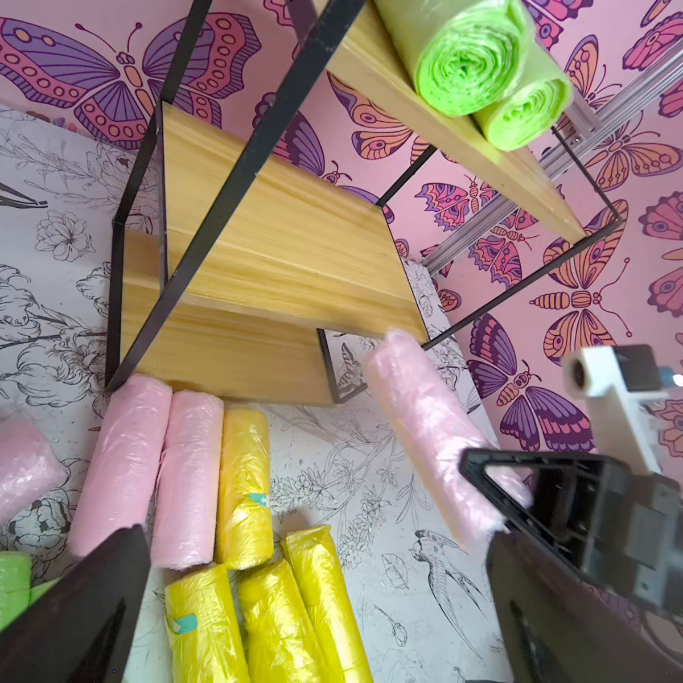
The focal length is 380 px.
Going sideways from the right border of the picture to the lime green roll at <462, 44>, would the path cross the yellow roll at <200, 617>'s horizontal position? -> no
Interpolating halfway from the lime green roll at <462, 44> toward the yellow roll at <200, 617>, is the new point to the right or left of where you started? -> left
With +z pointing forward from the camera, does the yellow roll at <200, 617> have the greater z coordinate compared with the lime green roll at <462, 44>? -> yes
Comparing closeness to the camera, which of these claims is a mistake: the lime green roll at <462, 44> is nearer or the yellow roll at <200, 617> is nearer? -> the yellow roll is nearer
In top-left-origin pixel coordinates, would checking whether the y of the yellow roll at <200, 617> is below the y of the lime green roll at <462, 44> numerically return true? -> no
